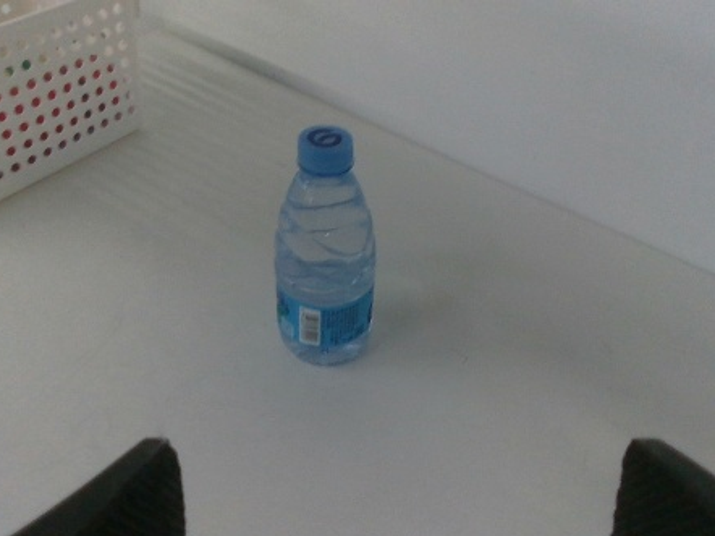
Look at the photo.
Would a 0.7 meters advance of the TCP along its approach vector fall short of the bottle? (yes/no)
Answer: No
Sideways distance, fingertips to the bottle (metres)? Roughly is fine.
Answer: 0.03 meters left
